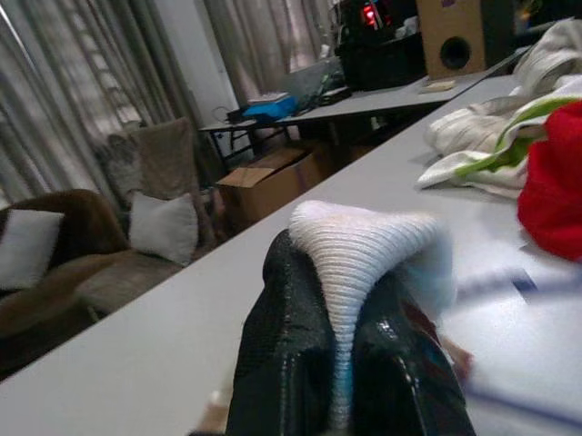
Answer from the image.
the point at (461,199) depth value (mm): 549
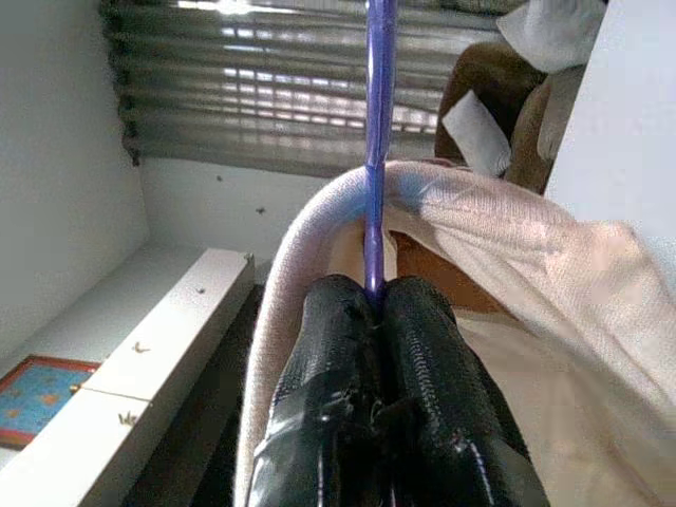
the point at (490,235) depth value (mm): 105
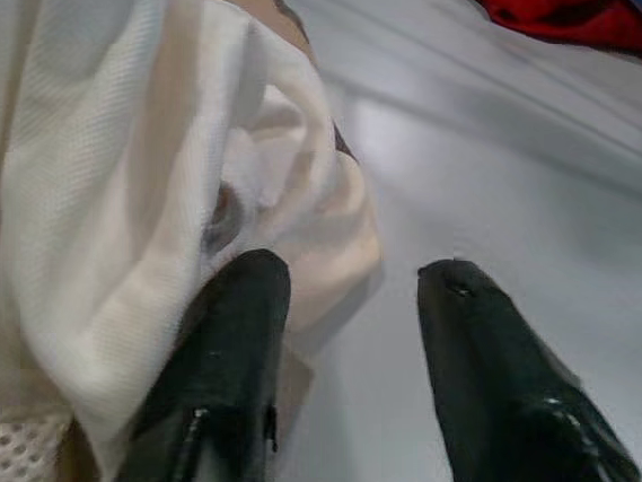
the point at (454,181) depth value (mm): 210
